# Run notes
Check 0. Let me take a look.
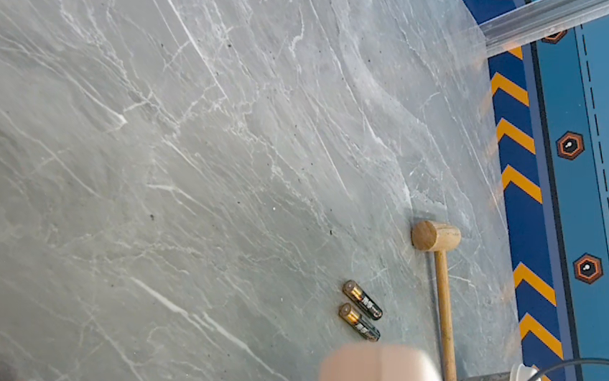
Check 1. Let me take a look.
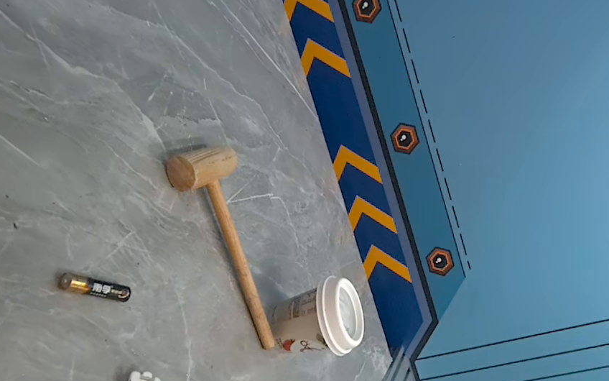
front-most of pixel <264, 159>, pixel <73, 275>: pixel <73, 275>
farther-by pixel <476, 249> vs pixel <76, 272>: 44.1cm
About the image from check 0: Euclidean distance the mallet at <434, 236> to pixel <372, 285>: 9.7cm
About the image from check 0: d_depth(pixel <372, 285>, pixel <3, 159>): 18.5cm
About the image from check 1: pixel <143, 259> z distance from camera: 36.4cm
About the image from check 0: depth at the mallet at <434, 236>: 44.0cm
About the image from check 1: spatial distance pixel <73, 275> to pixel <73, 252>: 2.1cm
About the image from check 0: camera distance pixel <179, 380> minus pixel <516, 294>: -56.5cm
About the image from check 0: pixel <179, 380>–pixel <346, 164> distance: 20.7cm
